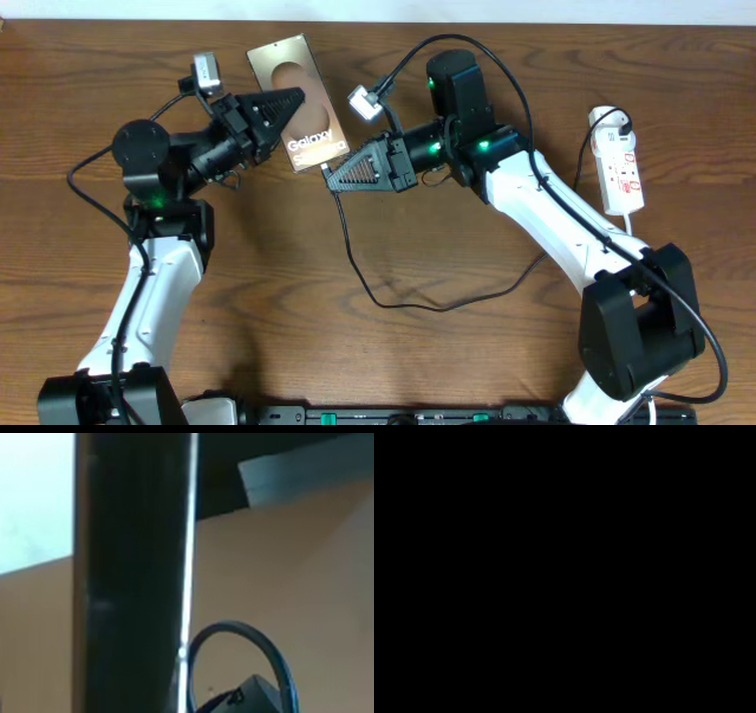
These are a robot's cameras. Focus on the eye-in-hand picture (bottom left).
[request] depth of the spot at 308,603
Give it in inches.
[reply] Depth: 39.5 in.
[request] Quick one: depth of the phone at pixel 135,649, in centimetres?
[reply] 5.5 cm or so.
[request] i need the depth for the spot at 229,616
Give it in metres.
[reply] Its depth is about 1.009 m.
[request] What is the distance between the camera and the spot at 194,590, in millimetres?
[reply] Maybe 1023 mm.
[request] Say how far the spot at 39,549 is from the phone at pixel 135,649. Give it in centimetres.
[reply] 100.3 cm
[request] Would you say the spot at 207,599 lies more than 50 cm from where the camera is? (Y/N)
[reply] Y.
